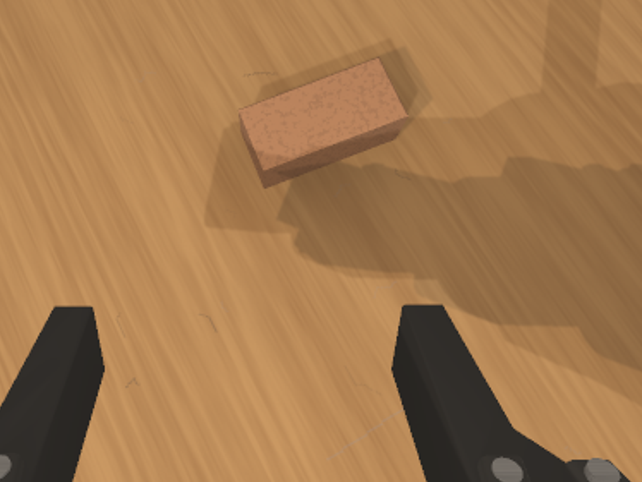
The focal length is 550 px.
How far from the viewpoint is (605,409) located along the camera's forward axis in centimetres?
23.1

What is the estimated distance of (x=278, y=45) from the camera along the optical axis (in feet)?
0.82

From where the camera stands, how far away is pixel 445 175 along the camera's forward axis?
0.804 feet

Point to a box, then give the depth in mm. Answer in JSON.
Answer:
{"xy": [321, 122], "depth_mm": 218}

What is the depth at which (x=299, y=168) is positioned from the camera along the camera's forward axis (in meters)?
0.23

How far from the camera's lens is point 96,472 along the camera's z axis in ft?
0.68

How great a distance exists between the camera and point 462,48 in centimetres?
25.8

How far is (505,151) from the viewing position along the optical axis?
0.819 ft

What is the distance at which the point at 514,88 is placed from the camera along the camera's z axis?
0.26m
